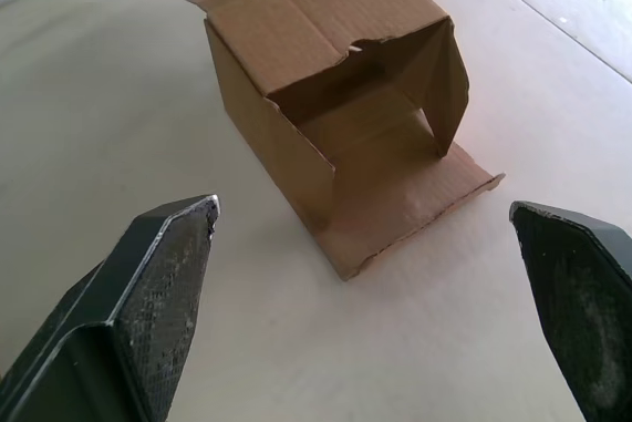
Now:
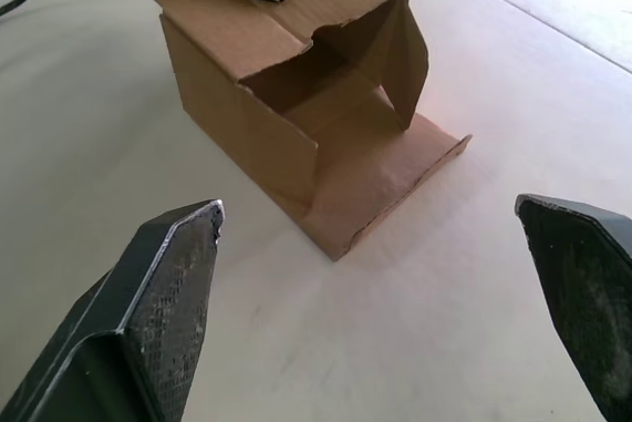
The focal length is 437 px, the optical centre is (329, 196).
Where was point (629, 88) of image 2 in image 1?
out of view
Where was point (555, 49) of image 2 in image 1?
[599, 82]
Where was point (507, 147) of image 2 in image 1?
[537, 183]
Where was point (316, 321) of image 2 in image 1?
[327, 341]
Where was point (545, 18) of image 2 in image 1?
[593, 47]
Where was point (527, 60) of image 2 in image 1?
[569, 91]
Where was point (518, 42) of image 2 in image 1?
[562, 71]
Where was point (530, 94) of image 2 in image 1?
[568, 129]
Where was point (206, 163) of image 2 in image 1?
[234, 166]
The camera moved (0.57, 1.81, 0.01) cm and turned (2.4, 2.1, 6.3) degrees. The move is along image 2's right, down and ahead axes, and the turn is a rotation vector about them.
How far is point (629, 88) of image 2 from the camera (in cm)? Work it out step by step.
Same point in image 1: out of view, so can't triangulate
Depth by eye ≈ 27.8 cm
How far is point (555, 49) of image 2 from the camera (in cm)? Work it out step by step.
Same point in image 1: (599, 82)
Lens distortion: small
With the camera's turn undone = (599, 82) rotated by (-2.4, -2.1, -6.3) degrees = (562, 76)
Shift in y = 76 - 49 = 27 px
Pixels from centre = 76 - 196 = -120 px
Depth = (focal length × move down - pixels from centre × move ahead) / shift = (437 × 1.81 - (-120) × 0.01) / 27 = (790.97 - (-1.2)) / 27 = 792.17 / 27 = 29.3 cm
